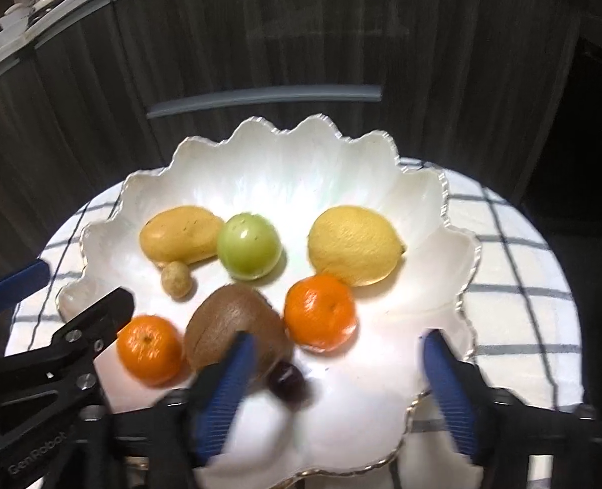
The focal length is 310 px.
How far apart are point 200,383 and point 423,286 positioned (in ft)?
0.509

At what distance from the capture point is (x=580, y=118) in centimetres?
38.6

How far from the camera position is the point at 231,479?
112 mm

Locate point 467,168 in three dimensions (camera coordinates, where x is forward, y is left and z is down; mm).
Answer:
(687, -414, -197)

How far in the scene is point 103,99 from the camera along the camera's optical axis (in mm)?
666

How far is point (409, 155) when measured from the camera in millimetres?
700

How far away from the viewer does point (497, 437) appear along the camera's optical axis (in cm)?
5.3

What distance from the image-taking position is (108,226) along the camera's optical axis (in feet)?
0.756

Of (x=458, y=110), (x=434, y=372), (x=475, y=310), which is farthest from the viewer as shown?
(x=458, y=110)

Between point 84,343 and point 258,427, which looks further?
point 258,427

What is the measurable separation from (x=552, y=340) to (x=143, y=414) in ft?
0.859

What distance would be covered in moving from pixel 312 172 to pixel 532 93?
601 mm

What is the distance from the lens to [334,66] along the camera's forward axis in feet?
1.864

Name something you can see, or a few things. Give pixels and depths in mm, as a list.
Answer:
- checked cloth [509,258]: 228 mm
- lemon [356,244]: 188 mm
- dark cherry [287,382]: 177 mm
- white scalloped dish [283,158]: 280 mm

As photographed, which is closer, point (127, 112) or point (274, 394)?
point (274, 394)

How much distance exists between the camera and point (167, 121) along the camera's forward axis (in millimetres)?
718

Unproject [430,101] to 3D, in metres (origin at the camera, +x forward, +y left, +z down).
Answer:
(0.580, -0.272, -0.313)

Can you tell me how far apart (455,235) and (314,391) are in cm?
13.1
